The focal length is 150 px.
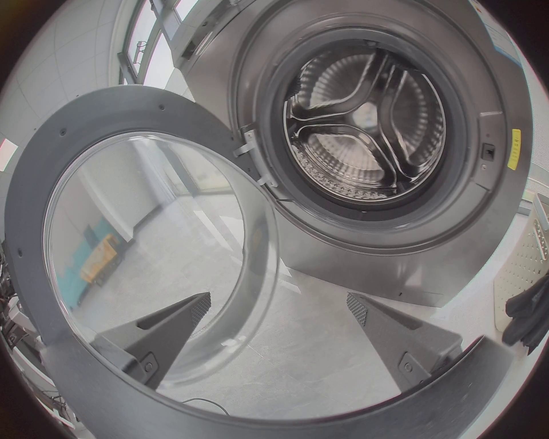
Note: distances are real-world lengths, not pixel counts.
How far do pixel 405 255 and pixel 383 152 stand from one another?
318 mm

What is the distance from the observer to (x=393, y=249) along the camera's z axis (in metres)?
0.241

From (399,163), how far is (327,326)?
0.552m

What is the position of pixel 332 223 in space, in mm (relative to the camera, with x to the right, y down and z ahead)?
(118, 8, 292)

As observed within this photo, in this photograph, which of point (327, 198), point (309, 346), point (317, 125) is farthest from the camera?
point (317, 125)

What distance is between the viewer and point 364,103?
302 mm

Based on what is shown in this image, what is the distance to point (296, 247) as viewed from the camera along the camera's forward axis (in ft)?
1.446

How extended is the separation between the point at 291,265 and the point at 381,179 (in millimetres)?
454

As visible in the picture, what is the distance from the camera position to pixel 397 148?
1.082ft

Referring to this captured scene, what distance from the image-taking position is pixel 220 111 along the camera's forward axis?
24.4 cm

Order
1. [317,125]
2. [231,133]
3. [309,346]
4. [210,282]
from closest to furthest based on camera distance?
[231,133] → [309,346] → [317,125] → [210,282]

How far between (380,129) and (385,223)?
0.977 feet

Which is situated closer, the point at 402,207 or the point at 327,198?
the point at 402,207

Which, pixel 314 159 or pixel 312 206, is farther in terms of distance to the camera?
pixel 314 159

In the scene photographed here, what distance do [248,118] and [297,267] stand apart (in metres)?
0.502

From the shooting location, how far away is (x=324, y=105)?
0.378m

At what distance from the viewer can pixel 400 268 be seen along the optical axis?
25.8cm

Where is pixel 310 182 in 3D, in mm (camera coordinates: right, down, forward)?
(83, -84, 329)

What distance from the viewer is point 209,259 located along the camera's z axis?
869mm

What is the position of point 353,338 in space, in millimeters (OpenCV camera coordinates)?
(233, 349, 331)

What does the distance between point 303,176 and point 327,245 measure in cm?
17.4

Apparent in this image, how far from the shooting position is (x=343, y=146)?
436 millimetres

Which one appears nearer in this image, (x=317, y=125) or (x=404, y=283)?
(x=404, y=283)
